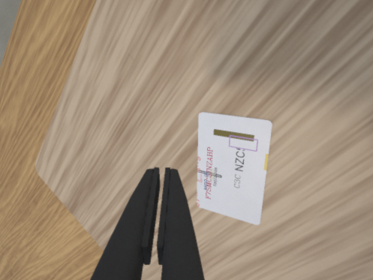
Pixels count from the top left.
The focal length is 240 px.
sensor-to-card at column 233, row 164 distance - 0.185 m
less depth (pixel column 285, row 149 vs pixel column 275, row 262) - pixel column 285, row 149
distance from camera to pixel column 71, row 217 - 0.318 m
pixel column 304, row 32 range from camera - 0.137 m
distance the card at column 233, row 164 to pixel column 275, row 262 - 0.087 m
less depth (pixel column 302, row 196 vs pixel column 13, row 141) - pixel column 302, row 196
